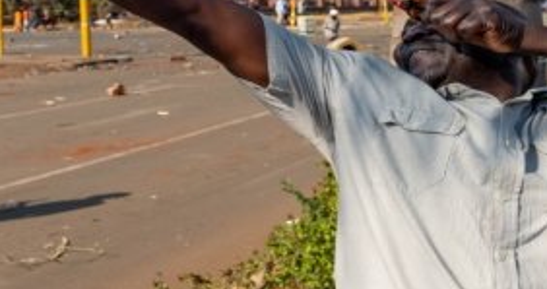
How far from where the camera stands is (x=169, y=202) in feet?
26.1

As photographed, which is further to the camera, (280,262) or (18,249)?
(18,249)

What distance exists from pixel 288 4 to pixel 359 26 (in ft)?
16.4

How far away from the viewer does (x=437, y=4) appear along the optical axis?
1821 millimetres

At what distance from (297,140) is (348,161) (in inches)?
354

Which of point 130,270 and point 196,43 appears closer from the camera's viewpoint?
point 196,43

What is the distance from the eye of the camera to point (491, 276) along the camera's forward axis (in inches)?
67.5

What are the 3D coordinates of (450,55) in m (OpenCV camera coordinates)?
(0.36, -0.18, 1.91)

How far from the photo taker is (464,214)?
174 centimetres

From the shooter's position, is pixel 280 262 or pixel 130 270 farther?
pixel 130 270

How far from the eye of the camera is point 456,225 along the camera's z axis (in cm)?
175

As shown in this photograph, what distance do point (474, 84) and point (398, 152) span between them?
0.81ft

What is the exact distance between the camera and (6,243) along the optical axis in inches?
269

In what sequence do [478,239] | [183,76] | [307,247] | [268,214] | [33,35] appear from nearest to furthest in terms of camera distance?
[478,239] < [307,247] < [268,214] < [183,76] < [33,35]

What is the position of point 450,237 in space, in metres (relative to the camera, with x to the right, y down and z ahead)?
(0.32, 0.17, 1.74)

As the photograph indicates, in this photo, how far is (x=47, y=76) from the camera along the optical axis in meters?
19.9

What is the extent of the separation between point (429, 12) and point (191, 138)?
374 inches

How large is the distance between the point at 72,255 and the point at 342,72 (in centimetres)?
497

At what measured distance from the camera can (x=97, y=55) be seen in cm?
2518

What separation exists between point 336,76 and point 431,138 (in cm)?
22

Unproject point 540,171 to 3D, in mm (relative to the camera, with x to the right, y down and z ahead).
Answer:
(487, 49, 1756)

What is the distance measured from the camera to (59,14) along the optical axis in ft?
177

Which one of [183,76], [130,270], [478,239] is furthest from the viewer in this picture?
[183,76]
